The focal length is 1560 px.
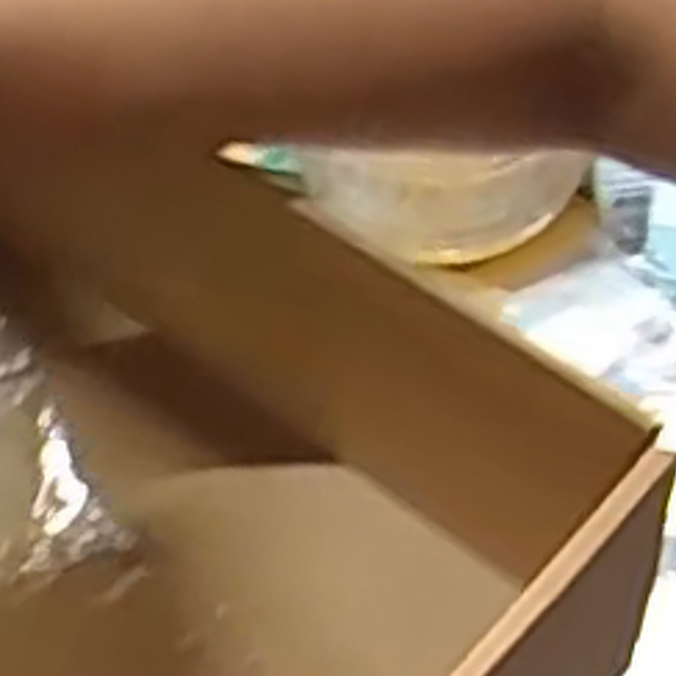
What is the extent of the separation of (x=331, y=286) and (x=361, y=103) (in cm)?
5.7

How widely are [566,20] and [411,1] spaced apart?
3.5 centimetres

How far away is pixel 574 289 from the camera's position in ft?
2.518

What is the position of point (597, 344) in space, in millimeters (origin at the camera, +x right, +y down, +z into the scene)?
(128, 4, 762)

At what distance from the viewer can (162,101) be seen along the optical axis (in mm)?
364

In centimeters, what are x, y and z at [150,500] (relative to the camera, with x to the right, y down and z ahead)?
(-5.3, 4.7, 46.2)

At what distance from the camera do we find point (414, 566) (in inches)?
17.07

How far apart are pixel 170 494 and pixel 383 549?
6.7cm

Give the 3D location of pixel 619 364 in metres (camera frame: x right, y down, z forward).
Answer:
(0.135, 0.013, 0.744)

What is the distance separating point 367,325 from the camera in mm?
397

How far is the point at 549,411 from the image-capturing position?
0.356 metres

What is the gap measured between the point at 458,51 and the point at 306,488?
15.8cm

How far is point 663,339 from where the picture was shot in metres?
0.747

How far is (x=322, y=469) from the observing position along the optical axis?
460mm

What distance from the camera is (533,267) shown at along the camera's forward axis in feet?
2.560

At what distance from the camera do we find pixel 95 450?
47.3 centimetres

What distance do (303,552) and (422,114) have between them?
14.3 centimetres
